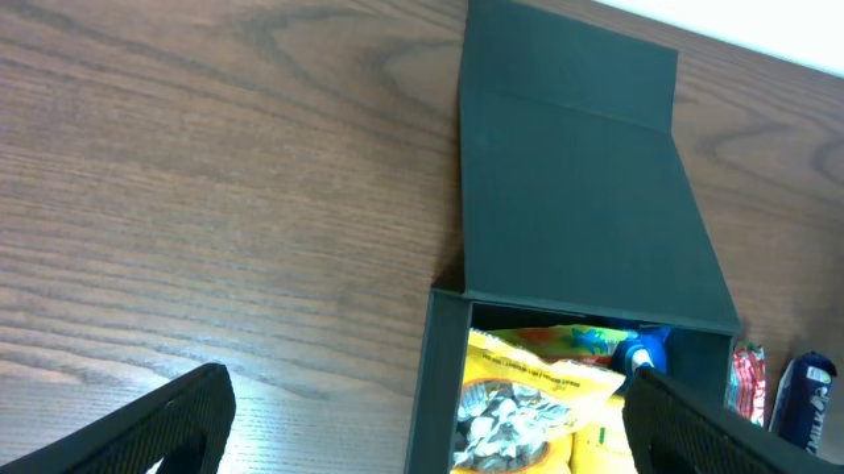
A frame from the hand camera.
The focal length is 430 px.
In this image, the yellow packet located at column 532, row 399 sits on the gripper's right.
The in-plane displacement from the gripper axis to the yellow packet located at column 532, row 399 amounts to 6.8 centimetres right and 14.0 centimetres down.
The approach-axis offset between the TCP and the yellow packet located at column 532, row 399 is 12.8 centimetres.
